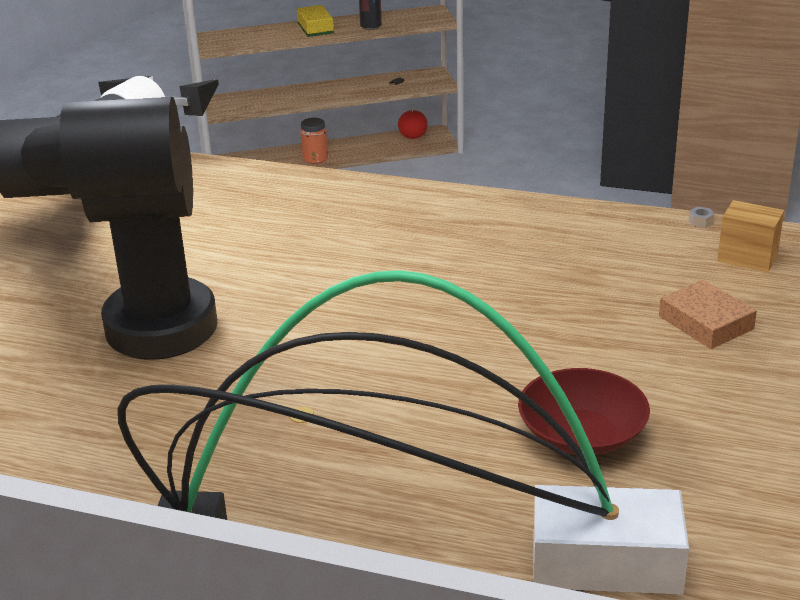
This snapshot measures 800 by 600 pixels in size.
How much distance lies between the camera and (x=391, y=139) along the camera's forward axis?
3342mm

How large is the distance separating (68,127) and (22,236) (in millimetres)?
433

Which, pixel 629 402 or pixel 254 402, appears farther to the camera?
pixel 629 402

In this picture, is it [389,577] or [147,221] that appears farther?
[147,221]

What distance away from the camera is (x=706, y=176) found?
2923 millimetres

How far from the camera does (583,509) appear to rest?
0.98m

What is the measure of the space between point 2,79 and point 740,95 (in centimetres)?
217.0

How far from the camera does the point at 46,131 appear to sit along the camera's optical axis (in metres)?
1.35

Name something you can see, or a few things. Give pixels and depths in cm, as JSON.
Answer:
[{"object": "bowl", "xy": [595, 405], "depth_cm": 120.8}, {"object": "box", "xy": [707, 314], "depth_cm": 130.3}]

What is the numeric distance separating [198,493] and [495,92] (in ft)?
8.77

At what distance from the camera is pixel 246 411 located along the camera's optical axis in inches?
48.42

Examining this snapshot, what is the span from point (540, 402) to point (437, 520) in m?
0.17

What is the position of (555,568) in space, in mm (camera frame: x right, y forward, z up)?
(122, 1005, -211)

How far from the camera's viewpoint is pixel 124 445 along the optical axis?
46.92 inches

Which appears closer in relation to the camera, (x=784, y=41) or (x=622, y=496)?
(x=622, y=496)

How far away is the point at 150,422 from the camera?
48.04 inches

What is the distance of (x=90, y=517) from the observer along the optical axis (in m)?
0.90

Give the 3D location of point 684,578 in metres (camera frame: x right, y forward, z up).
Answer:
(0.222, 0.998, -0.218)
